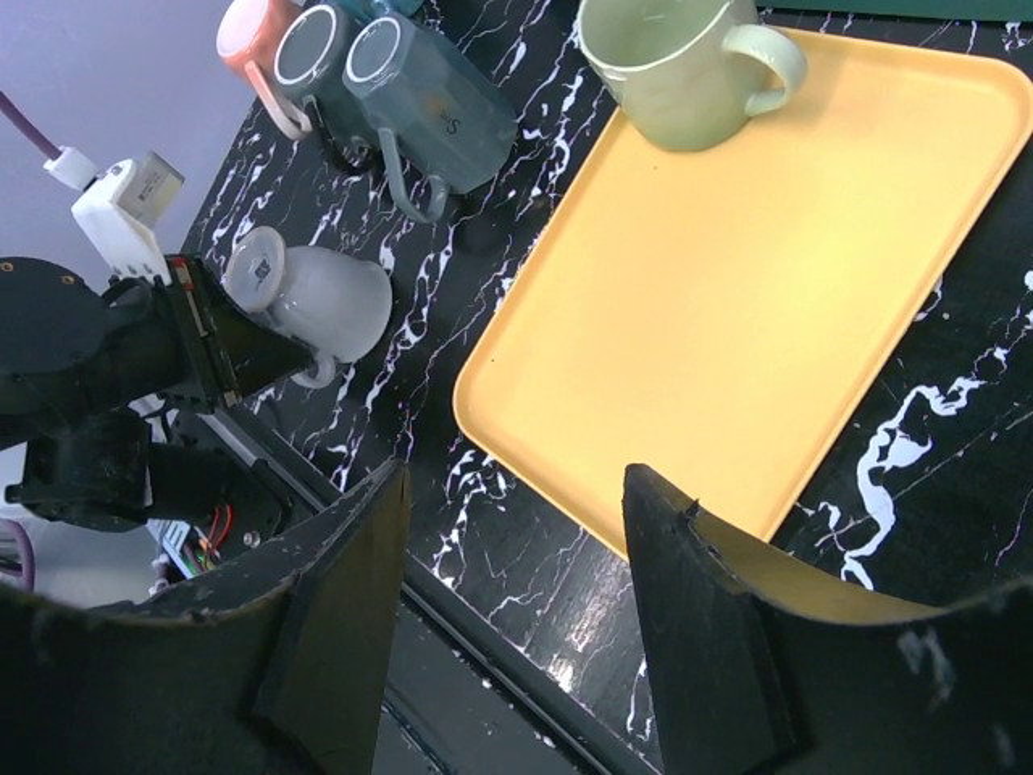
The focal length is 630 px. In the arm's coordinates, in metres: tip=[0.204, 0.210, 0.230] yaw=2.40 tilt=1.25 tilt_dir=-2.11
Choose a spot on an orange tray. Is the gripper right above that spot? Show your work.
Orange tray: pixel (707, 305)
Spot straight below the gripper: (742, 544)
Gap right in the image ≈ -0.003 m
Gap up in the image ≈ 0.133 m
Image right, in the arm's axes = (cos(yaw), sin(yaw)) = (cos(2.40), sin(2.40)) = (-0.737, 0.675)
Image up, in the arm's axes = (-sin(yaw), cos(yaw)) = (-0.675, -0.737)
Move = gap right × image right + gap up × image up = -0.003 × (-0.737, 0.675) + 0.133 × (-0.675, -0.737) = (-0.088, -0.100) m
Goal = tip + move = (0.204, 0.210) + (-0.088, -0.100) = (0.116, 0.110) m
Distance to move = √((-0.088)² + (-0.100)²) = 0.133 m
Lined up (within 0.02 m)? 0.133 ≥ 0.02, so no
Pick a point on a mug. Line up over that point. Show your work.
Mug: pixel (686, 65)
Spot straight below the gripper: (742, 544)
Gap right in the image ≈ 0.021 m (measured parallel to the ground, though from here the point appears left of the landing spot)
Gap up in the image ≈ 0.223 m
Image right, in the arm's axes = (cos(yaw), sin(yaw)) = (cos(2.40), sin(2.40)) = (-0.737, 0.675)
Image up, in the arm's axes = (-sin(yaw), cos(yaw)) = (-0.675, -0.737)
Move = gap right × image right + gap up × image up = 0.021 × (-0.737, 0.675) + 0.223 × (-0.675, -0.737) = (-0.166, -0.150) m
Goal = tip + move = (0.204, 0.210) + (-0.166, -0.150) = (0.038, 0.060) m
Distance to move = √((-0.166)² + (-0.150)²) = 0.224 m
Already lined up (within 0.02 m)? 0.224 ≥ 0.02, so no
